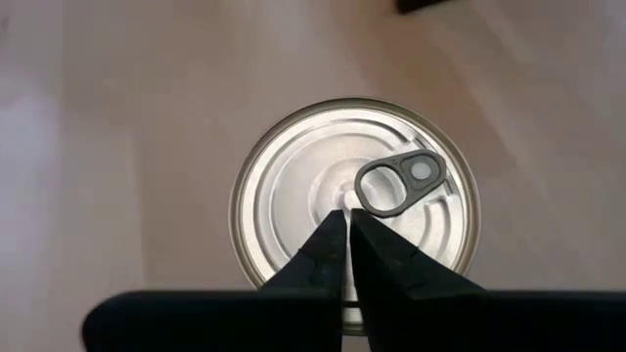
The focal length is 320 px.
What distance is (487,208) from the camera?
139 mm

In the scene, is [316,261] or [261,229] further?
[261,229]

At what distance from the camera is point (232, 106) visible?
0.580 feet

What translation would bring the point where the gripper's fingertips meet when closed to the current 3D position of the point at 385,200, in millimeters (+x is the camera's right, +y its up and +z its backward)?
(21, 8, -31)

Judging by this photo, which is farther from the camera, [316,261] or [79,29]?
[79,29]

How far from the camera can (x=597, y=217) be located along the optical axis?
13.2 centimetres

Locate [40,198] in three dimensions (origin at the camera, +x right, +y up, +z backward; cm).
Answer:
(-14.7, -1.2, -17.0)

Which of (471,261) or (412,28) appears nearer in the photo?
(471,261)

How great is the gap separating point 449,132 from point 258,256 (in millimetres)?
107

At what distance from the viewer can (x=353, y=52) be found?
0.591 feet

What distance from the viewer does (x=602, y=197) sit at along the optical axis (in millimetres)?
135

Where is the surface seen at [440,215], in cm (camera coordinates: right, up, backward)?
(5.4, -1.7, -13.5)

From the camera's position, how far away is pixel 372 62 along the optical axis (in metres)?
0.176

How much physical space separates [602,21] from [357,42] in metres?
0.128

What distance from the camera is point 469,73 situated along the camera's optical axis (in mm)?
165

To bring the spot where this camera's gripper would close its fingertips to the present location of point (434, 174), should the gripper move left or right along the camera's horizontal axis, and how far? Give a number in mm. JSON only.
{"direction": "right", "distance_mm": 43}

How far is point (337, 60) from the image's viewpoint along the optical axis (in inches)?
7.07

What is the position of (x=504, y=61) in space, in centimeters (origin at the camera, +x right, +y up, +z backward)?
(10.0, 6.0, -16.5)

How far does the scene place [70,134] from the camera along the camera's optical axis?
0.184m

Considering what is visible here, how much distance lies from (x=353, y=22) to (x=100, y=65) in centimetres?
16.2

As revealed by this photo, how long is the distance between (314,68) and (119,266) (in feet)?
0.465

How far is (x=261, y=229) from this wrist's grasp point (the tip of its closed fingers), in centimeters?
4.7

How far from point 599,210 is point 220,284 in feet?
0.544

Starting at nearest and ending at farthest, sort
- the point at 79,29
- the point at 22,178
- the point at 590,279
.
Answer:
the point at 590,279
the point at 22,178
the point at 79,29

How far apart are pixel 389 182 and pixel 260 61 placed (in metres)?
0.105

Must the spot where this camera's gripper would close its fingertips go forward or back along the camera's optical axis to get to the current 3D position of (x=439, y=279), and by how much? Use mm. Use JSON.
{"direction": "back", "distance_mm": 48}

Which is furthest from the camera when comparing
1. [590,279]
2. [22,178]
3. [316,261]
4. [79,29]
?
[79,29]
